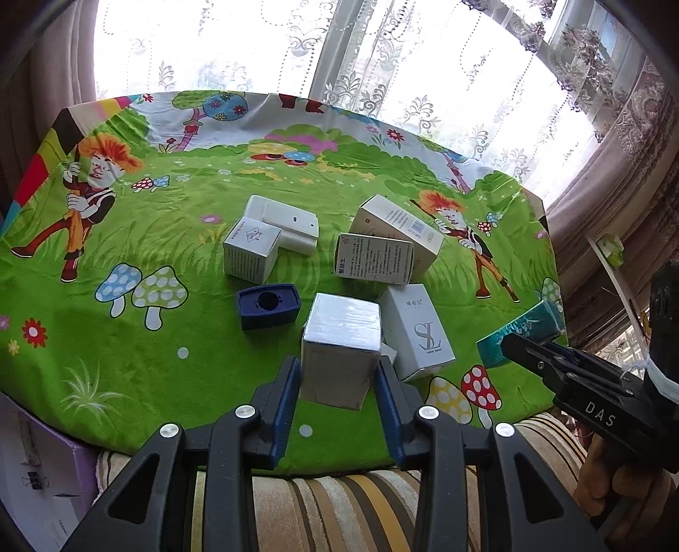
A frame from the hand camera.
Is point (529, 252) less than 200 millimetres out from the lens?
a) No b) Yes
a) No
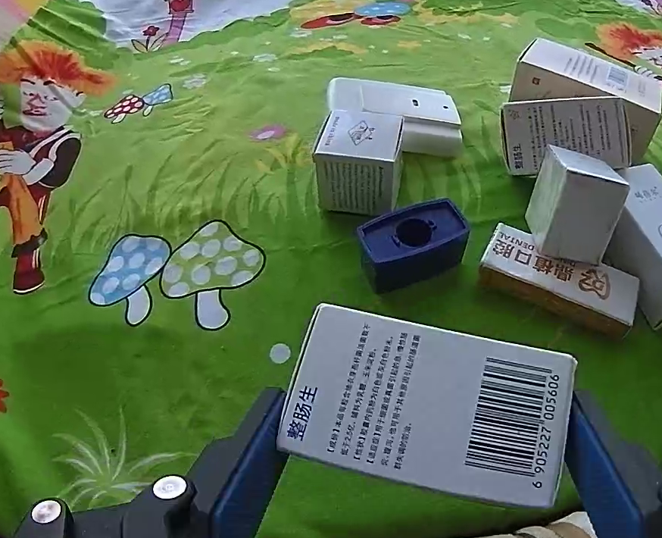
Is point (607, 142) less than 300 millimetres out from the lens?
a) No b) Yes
b) Yes
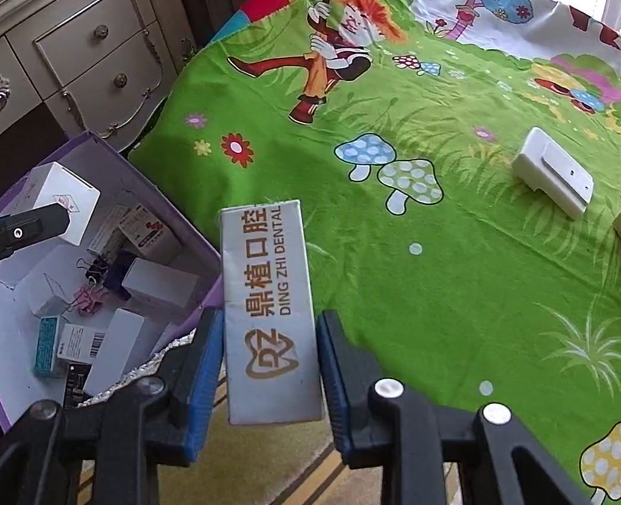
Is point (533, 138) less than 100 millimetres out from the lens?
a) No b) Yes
a) No
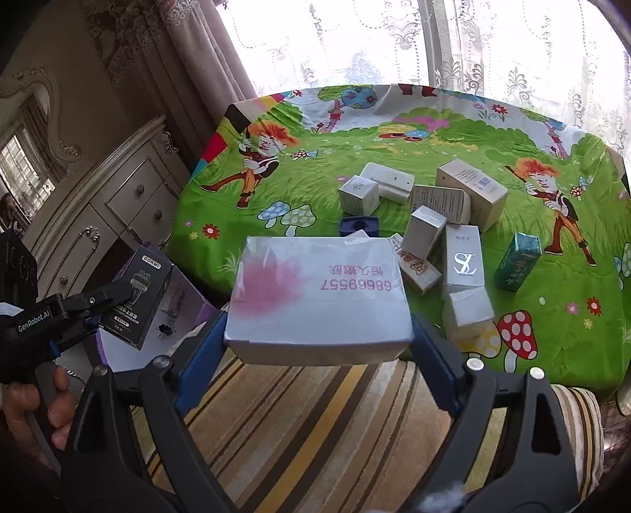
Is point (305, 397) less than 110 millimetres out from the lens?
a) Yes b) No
b) No
